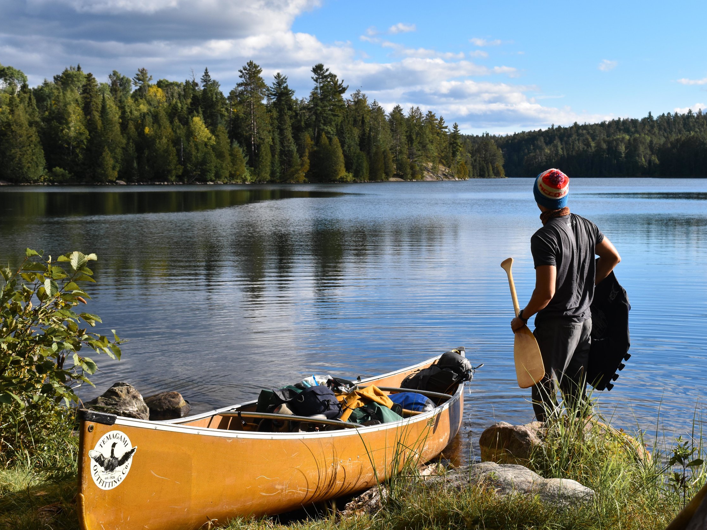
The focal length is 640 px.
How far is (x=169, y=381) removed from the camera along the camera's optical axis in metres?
8.19

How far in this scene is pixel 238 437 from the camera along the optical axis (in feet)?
13.0

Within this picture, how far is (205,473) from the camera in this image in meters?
3.86

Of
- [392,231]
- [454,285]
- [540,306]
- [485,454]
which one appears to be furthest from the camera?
[392,231]

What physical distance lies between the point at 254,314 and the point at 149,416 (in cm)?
481

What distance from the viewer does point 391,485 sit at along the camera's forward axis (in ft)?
14.0

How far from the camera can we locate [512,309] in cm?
1180

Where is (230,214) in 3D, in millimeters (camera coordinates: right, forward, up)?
(-7127, 37176, 2956)

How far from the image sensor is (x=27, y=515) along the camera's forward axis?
383 cm

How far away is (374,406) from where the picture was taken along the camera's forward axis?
205 inches

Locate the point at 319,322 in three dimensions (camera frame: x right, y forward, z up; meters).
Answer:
(-0.58, 10.91, -0.98)

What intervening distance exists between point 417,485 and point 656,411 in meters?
3.94

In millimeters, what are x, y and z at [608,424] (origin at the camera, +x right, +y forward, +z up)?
(1979, 4908, -1236)

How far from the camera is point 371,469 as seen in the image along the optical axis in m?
4.89

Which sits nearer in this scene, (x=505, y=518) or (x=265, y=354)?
(x=505, y=518)

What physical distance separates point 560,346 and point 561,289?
1.36 ft

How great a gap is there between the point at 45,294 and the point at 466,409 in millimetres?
4468

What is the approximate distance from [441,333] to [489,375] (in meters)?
2.05

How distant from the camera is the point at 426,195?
68175 mm

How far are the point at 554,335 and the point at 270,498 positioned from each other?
7.45ft

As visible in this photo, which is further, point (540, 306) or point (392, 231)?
point (392, 231)

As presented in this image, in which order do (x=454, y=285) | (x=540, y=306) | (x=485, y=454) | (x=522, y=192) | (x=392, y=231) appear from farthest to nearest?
1. (x=522, y=192)
2. (x=392, y=231)
3. (x=454, y=285)
4. (x=485, y=454)
5. (x=540, y=306)

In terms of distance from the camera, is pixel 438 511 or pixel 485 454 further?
pixel 485 454
